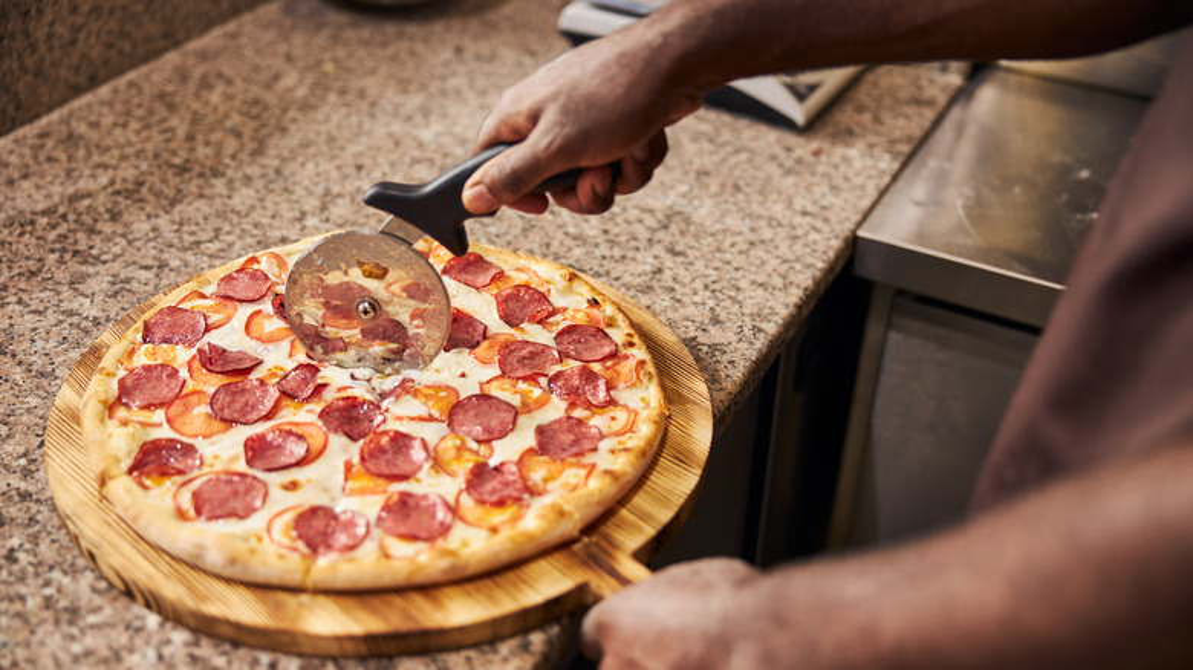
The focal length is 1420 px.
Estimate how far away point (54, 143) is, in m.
1.097
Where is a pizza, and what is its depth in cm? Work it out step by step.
Pixel: (366, 433)
Edges: (86, 447), (664, 410)
Apparent size = √((664 - 86)² + (447 - 410)²) = 579 px
Physical size ≈ 32.3 cm
Distance from the camera = focal length · physical size / apparent size = 1420 · 32.3 / 579 = 79.2 cm
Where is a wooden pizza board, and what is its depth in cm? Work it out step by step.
Pixel: (395, 608)
Edges: (87, 557), (684, 516)
Apparent size = √((684 - 87)² + (557 - 516)²) = 598 px
Physical size ≈ 30.3 cm
Distance from the camera = focal length · physical size / apparent size = 1420 · 30.3 / 598 = 71.9 cm
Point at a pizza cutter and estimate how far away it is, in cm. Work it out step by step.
Pixel: (389, 276)
Edges: (312, 355), (505, 144)
Apparent size = √((505 - 312)² + (355 - 144)²) = 286 px
Physical size ≈ 16.6 cm
Distance from the camera = focal length · physical size / apparent size = 1420 · 16.6 / 286 = 82.4 cm
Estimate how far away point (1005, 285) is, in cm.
99.5
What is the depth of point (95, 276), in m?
0.947
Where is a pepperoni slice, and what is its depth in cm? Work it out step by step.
Pixel: (416, 516)
Edges: (377, 514), (455, 517)
Apparent size = √((455 - 377)² + (517 - 514)²) = 78 px
Physical size ≈ 4.1 cm
Distance from the camera = focal length · physical size / apparent size = 1420 · 4.1 / 78 = 74.6 cm
